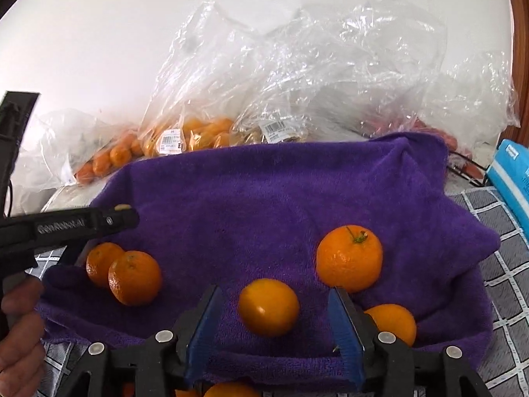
Does the small orange fruit seen at <269, 307> fit in 5 cm of space side to side?
Answer:
yes
Measure the straight-line distance from the stem seen at <360, 238> to the purple towel seen at <271, 198>. Measure in centimeters.
Answer:
10.7
In terms of depth, which comes first from the camera: the small orange fruit seen at <269, 307> or the purple towel seen at <271, 198>?
Answer:
small orange fruit
The stem seen at <360, 238> — depth (centimeters)?
Answer:
13.4
